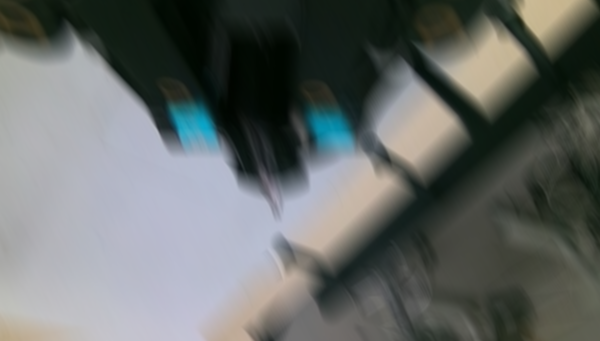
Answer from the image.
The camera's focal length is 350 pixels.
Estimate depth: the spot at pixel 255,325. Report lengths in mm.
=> 570 mm.
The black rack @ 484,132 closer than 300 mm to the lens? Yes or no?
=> Yes.
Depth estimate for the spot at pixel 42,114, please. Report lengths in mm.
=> 309 mm.
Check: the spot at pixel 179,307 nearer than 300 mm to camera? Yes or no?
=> No.
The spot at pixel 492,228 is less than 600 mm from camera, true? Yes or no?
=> No.
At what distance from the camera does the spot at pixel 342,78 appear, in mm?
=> 66 mm.
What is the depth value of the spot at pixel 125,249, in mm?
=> 413 mm.
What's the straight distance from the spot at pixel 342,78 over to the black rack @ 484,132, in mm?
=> 113 mm.
